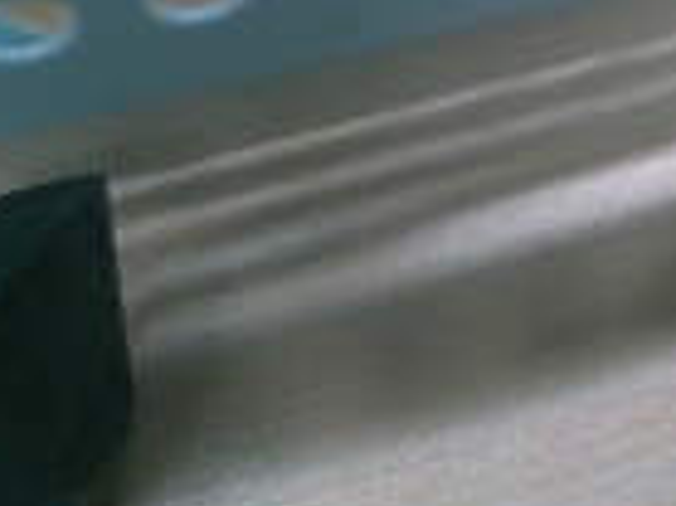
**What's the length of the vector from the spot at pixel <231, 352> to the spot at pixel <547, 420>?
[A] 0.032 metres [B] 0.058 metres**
[A]

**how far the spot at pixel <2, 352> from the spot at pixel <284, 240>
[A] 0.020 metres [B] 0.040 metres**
[B]

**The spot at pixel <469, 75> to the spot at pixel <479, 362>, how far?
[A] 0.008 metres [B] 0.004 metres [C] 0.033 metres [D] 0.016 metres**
[C]

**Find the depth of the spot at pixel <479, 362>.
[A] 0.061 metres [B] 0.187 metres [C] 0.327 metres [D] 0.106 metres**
[D]

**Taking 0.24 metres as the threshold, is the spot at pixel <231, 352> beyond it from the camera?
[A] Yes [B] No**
[B]

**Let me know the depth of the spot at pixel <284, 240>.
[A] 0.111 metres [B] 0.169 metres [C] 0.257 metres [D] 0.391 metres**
[A]

